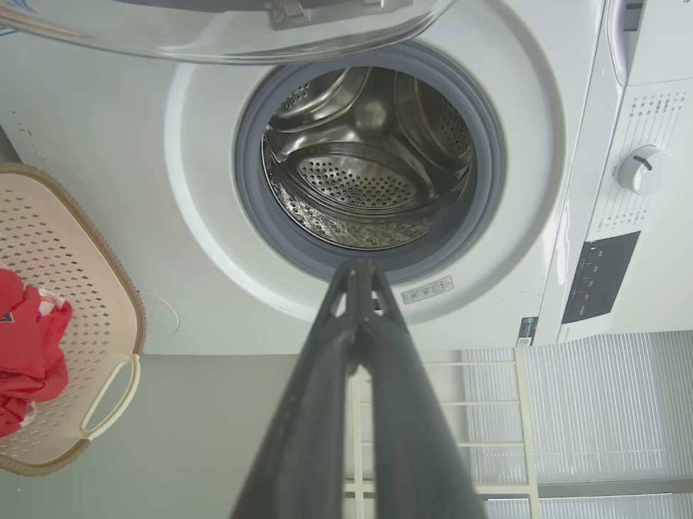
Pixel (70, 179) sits 48.2 centimetres from the camera.
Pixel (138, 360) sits 50.3 centimetres from the camera.
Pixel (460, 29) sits 35.8 centimetres from the camera.
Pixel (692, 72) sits 35.1 centimetres from the camera.
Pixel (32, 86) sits 41.6 centimetres from the camera.
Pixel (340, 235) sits 59.3 centimetres from the camera.
